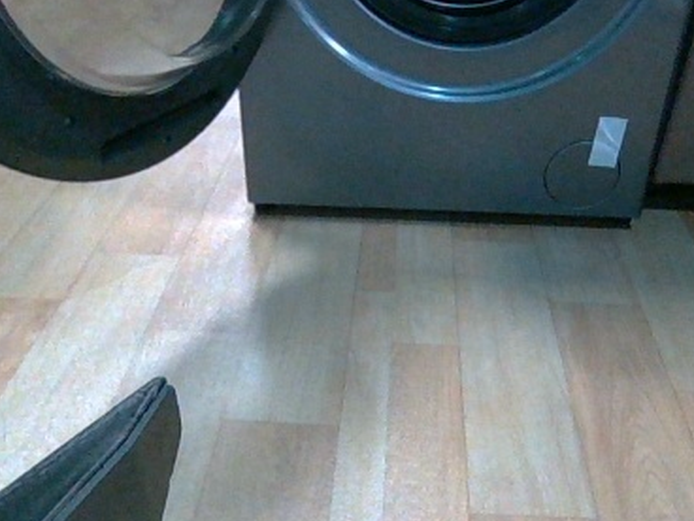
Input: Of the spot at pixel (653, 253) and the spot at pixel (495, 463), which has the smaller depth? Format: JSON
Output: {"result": "spot at pixel (495, 463)"}
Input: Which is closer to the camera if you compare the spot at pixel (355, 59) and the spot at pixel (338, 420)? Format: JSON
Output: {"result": "spot at pixel (338, 420)"}
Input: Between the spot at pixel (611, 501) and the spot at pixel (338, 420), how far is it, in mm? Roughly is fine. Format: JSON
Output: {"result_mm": 302}
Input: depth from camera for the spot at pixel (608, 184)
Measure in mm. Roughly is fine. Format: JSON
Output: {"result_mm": 1116}
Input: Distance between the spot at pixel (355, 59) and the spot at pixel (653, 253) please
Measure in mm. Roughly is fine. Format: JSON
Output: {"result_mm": 536}
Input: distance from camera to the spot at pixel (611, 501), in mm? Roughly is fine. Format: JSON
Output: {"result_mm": 743}
